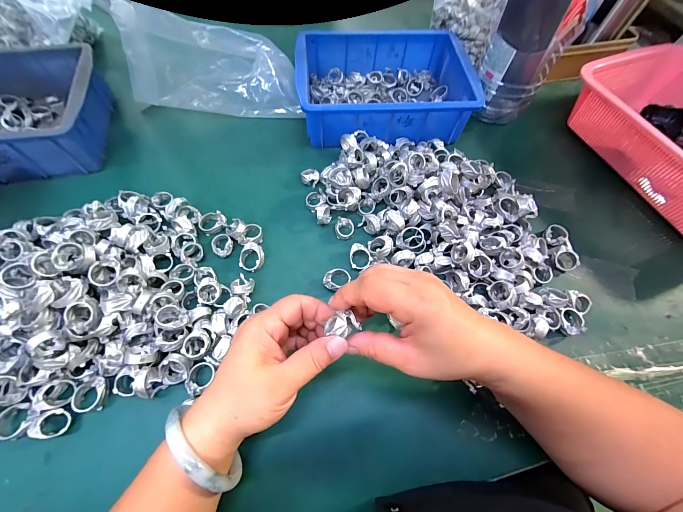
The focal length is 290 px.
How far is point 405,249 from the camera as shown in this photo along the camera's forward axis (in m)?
0.333

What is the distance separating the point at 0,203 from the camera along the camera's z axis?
0.356m

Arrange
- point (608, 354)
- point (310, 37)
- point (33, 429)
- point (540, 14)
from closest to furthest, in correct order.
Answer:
point (33, 429) < point (608, 354) < point (540, 14) < point (310, 37)

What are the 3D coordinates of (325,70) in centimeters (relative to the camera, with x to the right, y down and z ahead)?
(-2.6, -30.5, 47.8)

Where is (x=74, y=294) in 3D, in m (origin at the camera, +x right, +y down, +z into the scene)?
(-0.247, 0.035, 0.269)

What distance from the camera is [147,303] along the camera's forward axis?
10.99 inches

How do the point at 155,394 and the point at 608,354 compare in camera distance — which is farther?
the point at 608,354

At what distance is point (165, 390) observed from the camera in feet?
0.904

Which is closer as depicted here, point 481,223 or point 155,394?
point 155,394

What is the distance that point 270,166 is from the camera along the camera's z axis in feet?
1.357

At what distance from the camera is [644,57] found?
1.378ft

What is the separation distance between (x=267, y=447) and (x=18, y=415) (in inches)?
8.78

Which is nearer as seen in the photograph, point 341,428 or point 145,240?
point 341,428

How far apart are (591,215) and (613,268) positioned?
79mm

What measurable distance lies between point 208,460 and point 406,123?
417 millimetres

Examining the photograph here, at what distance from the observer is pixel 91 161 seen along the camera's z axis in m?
0.379

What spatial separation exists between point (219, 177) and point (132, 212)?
0.116m

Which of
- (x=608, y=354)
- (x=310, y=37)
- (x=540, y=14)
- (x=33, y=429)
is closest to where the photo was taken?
(x=33, y=429)

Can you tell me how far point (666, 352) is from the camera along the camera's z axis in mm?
314

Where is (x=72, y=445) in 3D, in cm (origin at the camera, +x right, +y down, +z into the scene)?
(-23.2, 16.3, 25.2)

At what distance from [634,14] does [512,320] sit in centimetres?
54.4

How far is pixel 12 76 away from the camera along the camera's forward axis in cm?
41.2

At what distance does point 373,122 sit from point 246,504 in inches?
16.94
